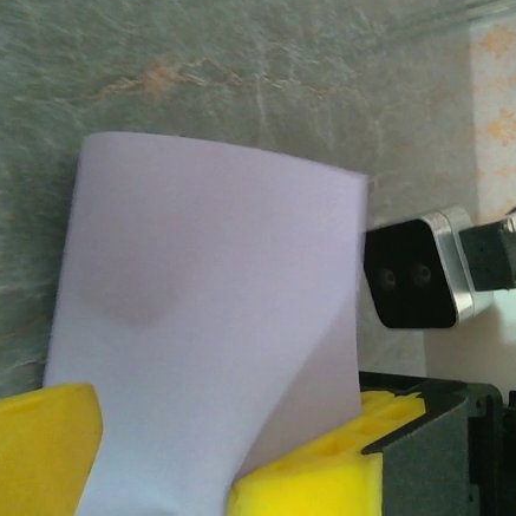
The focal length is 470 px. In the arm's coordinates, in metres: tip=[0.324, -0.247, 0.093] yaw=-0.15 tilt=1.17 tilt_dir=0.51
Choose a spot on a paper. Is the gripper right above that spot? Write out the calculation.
Paper: at (200, 315)
Spot straight below the gripper: (182, 390)
Error right in the image ≈ 0.001 m
Error up in the image ≈ 0.018 m
Image right, in the arm's axes = (cos(yaw), sin(yaw)) = (cos(-0.15), sin(-0.15)) = (0.989, -0.149)
Image up, in the arm's axes = (-sin(yaw), cos(yaw)) = (0.149, 0.989)
Move = error right × image right + error up × image up = 0.001 × (0.989, -0.149) + 0.018 × (0.149, 0.989) = (0.004, 0.018) m
Goal = tip + move = (0.324, -0.247) + (0.004, 0.018) = (0.328, -0.229) m
Length of the move = √(0.004² + 0.018²) = 0.018 m
Lined up (within 0.02 m)? 0.018 < 0.02, so yes
